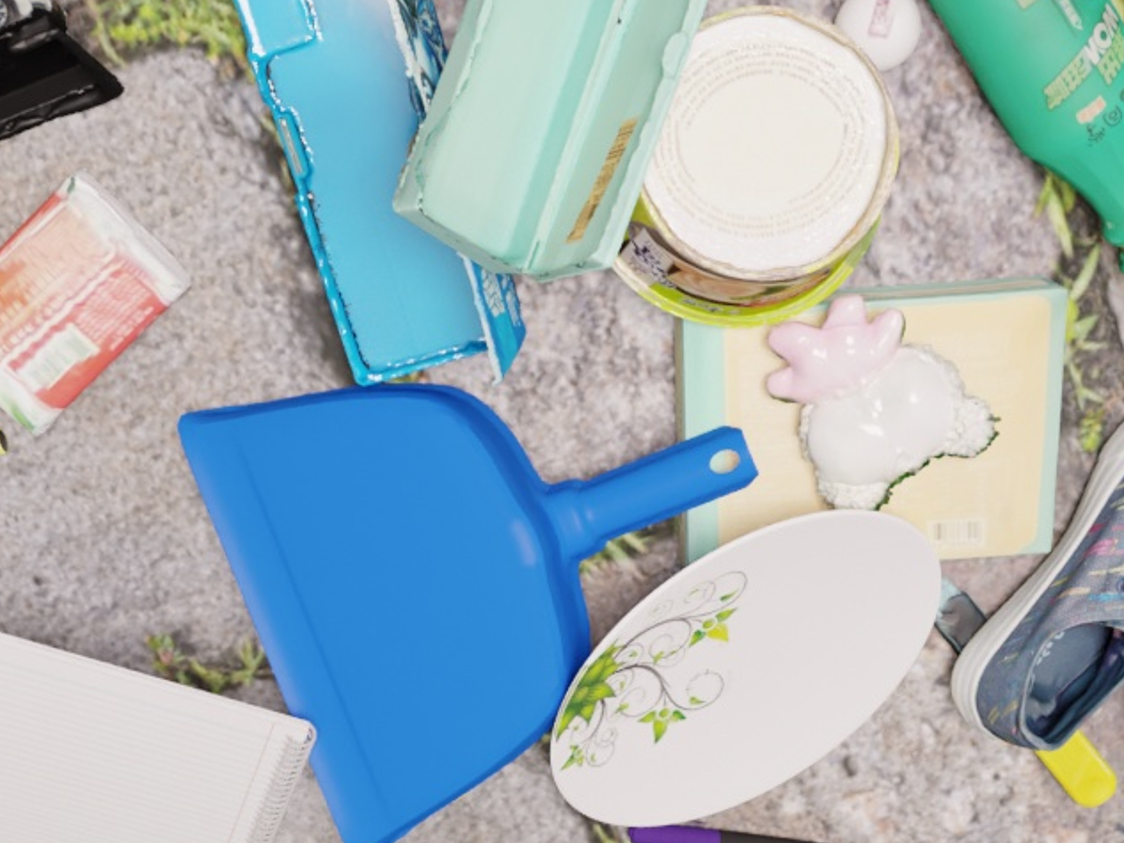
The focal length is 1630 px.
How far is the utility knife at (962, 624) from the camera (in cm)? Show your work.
Opposite edges: (940, 600), (1106, 800)
True size across the view ~ 14.6 cm
Apparent size = sqrt((1106 - 940)**2 + (800 - 600)**2) = 260 px
Distance = focal length * true size / apparent size = 1630 * 14.6 / 260 = 91.5 cm
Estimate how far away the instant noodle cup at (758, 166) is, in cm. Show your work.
Opposite edges: (818, 21), (707, 324)
True size across the view ~ 14.8 cm
Apparent size = sqrt((818 - 707)**2 + (324 - 21)**2) = 323 px
Distance = focal length * true size / apparent size = 1630 * 14.8 / 323 = 74.7 cm
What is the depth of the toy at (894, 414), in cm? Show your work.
Opposite edges: (784, 322), (876, 509)
True size across the view ~ 10.1 cm
Apparent size = sqrt((876 - 784)**2 + (509 - 322)**2) = 208 px
Distance = focal length * true size / apparent size = 1630 * 10.1 / 208 = 79.1 cm
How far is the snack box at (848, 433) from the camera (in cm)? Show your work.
Opposite edges: (679, 421), (1059, 421)
True size across the view ~ 19.6 cm
Apparent size = 1059 - 679 = 380 px
Distance = focal length * true size / apparent size = 1630 * 19.6 / 380 = 84.1 cm
